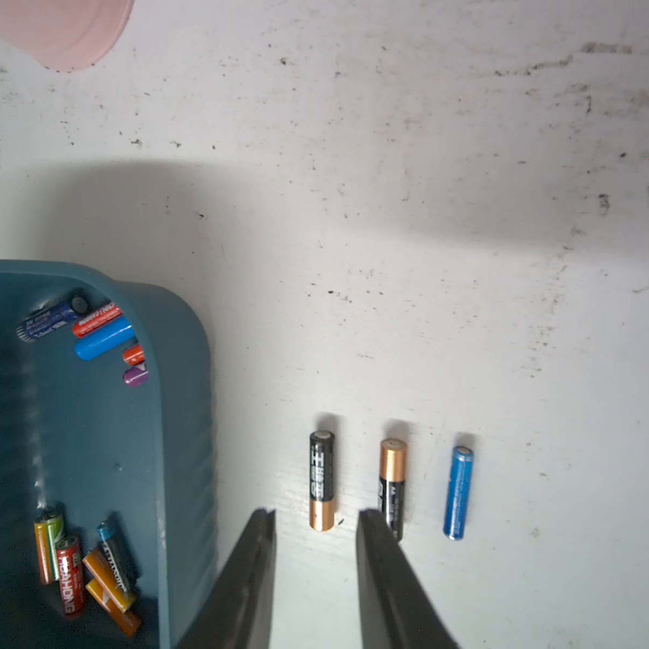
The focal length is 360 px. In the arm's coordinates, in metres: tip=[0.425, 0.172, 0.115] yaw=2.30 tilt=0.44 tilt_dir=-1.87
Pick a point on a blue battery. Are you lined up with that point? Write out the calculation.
Blue battery: at (463, 456)
Where the gripper would land: (355, 404)
Offset right in the image: about 0.054 m
Offset up in the image: about -0.017 m
Image right, in the arm's axes = (cos(yaw), sin(yaw)) = (cos(2.30), sin(2.30)) = (-0.666, 0.746)
Image up, in the arm's axes = (-sin(yaw), cos(yaw)) = (-0.746, -0.666)
Move = offset right * image right + offset up * image up = 0.054 * (-0.666, 0.746) + (-0.017) * (-0.746, -0.666) = (-0.023, 0.052) m
Target = tip + move = (0.425, 0.172) + (-0.023, 0.052) = (0.402, 0.224) m
Length of the move = sqrt((-0.023)^2 + 0.052^2) = 0.057 m
Lined up (within 0.02 m)? 0.057 >= 0.02, so no
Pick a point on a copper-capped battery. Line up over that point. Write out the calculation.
Copper-capped battery: at (394, 447)
Where the gripper would land: (355, 404)
Offset right in the image: about 0.021 m
Offset up in the image: about -0.016 m
Image right, in the arm's axes = (cos(yaw), sin(yaw)) = (cos(2.30), sin(2.30)) = (-0.666, 0.746)
Image up, in the arm's axes = (-sin(yaw), cos(yaw)) = (-0.746, -0.666)
Move = offset right * image right + offset up * image up = 0.021 * (-0.666, 0.746) + (-0.016) * (-0.746, -0.666) = (-0.002, 0.026) m
Target = tip + move = (0.425, 0.172) + (-0.002, 0.026) = (0.423, 0.198) m
Length of the move = sqrt((-0.002)^2 + 0.026^2) = 0.026 m
Lined up before moving (within 0.02 m)? 0.026 >= 0.02, so no
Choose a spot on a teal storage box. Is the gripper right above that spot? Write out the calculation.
Teal storage box: at (26, 429)
Where the gripper would land: (355, 404)
Offset right in the image: about -0.222 m
Offset up in the image: about -0.032 m
Image right, in the arm's axes = (cos(yaw), sin(yaw)) = (cos(2.30), sin(2.30)) = (-0.666, 0.746)
Image up, in the arm's axes = (-sin(yaw), cos(yaw)) = (-0.746, -0.666)
Move = offset right * image right + offset up * image up = -0.222 * (-0.666, 0.746) + (-0.032) * (-0.746, -0.666) = (0.172, -0.144) m
Target = tip + move = (0.425, 0.172) + (0.172, -0.144) = (0.597, 0.028) m
Length of the move = sqrt(0.172^2 + (-0.144)^2) = 0.224 m
Lined up (within 0.02 m)? 0.224 >= 0.02, so no
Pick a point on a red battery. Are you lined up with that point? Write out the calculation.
Red battery: at (70, 557)
Where the gripper would land: (355, 404)
Offset right in the image: about -0.188 m
Offset up in the image: about -0.111 m
Image right, in the arm's axes = (cos(yaw), sin(yaw)) = (cos(2.30), sin(2.30)) = (-0.666, 0.746)
Image up, in the arm's axes = (-sin(yaw), cos(yaw)) = (-0.746, -0.666)
Move = offset right * image right + offset up * image up = -0.188 * (-0.666, 0.746) + (-0.111) * (-0.746, -0.666) = (0.208, -0.066) m
Target = tip + move = (0.425, 0.172) + (0.208, -0.066) = (0.633, 0.106) m
Length of the move = sqrt(0.208^2 + (-0.066)^2) = 0.218 m
Lined up (within 0.02 m)? 0.218 >= 0.02, so no
